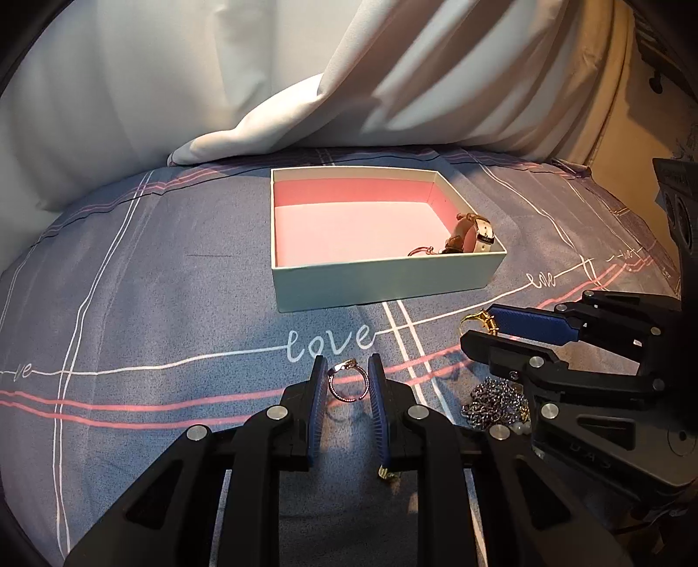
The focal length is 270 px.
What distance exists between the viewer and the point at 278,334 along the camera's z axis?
0.18m

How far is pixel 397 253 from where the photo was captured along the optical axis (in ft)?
0.84

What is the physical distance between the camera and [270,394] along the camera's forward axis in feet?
0.51

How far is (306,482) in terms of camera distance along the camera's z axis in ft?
0.40

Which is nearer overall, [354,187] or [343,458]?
[343,458]

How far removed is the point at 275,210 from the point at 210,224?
76 mm

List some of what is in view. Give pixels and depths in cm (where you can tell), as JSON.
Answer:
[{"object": "rose-gold ring", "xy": [345, 384]}, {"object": "open box", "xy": [384, 279], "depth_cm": 19.6}]

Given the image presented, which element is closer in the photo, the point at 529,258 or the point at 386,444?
the point at 386,444

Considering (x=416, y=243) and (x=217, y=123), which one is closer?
(x=416, y=243)

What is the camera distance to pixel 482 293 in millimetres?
235

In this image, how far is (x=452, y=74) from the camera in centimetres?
27.0

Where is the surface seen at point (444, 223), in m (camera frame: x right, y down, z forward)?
(0.114, -0.084, 0.299)

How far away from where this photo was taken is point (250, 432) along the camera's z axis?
6.8 centimetres

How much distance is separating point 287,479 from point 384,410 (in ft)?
0.30

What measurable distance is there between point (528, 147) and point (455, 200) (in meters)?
0.51

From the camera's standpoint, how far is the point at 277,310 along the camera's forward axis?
7.79 inches

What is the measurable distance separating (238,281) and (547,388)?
8.68 inches

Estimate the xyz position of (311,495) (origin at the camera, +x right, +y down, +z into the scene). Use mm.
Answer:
(-21, 112, 117)
